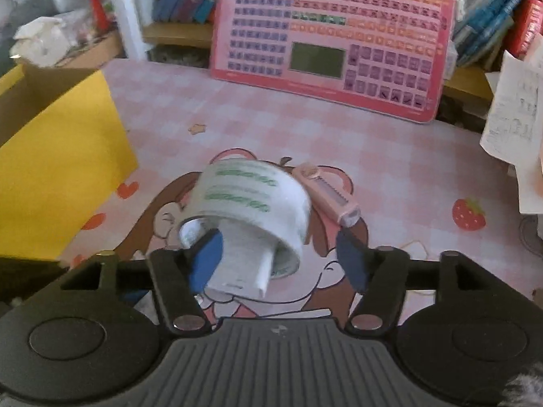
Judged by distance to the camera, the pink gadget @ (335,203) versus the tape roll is farther.
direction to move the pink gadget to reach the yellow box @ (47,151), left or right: left
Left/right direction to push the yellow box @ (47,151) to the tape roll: right.
